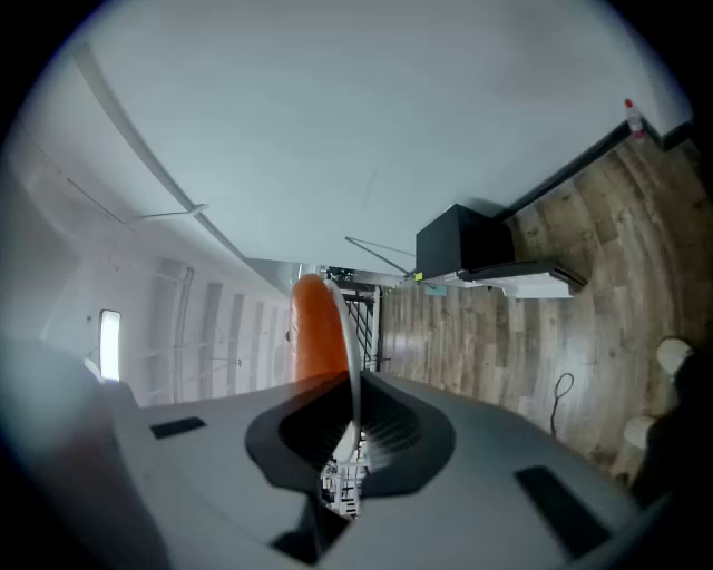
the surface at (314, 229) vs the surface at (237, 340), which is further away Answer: surface at (237, 340)
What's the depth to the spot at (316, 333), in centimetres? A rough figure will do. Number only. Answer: 11
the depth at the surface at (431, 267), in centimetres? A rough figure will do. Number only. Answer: 92
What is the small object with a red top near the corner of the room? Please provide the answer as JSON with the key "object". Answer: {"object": "bottle"}
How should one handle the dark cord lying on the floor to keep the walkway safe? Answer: It should be picked up gently, coiled loosely without sharp bends, and stored away from foot traffic.
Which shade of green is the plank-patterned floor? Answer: The plank-patterned floor is not green; it is brown.
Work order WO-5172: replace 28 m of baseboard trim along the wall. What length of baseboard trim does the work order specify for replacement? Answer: The work order specifies 28 m of baseboard trim.
